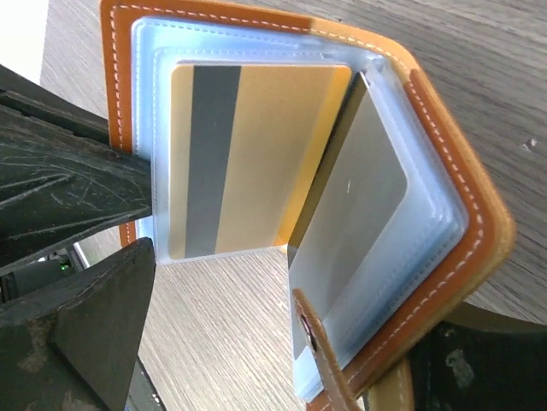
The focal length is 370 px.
- How far back from the lens is point (403, 265)? Answer in inches.
- 2.9 inches
- How far back from the lens is the grey credit card at (355, 214)? Answer in inches.
- 3.9 inches
- How far back from the lens is the gold credit card at (265, 163)? Answer in inches.
- 4.8 inches
- How far back from the lens is point (414, 343)? Answer in inches.
- 3.1 inches
- How far back from the lens is point (50, 318)? Answer in inches.
- 2.8 inches
- How far back from the lens is point (408, 250)? Answer in inches.
- 2.9 inches
